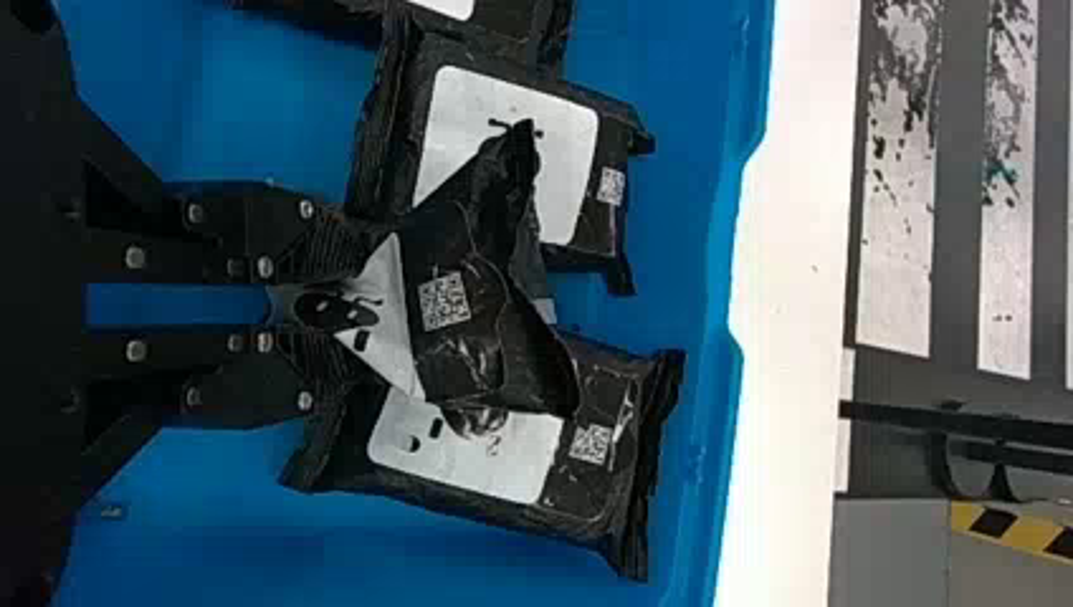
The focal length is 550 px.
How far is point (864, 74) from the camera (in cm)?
170.6
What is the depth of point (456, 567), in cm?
20.2
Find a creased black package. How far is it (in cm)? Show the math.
Location: (545, 474)
Opposite edges: (335, 408), (656, 465)
Size in pixels = √((656 - 335)² + (465 - 408)²) = 326 px
Actual size ≈ 12.1 cm
Distance from the camera = focal length × actual size / size in pixels = 550 × 12.1 / 326 = 20.4 cm
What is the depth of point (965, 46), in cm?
202.9
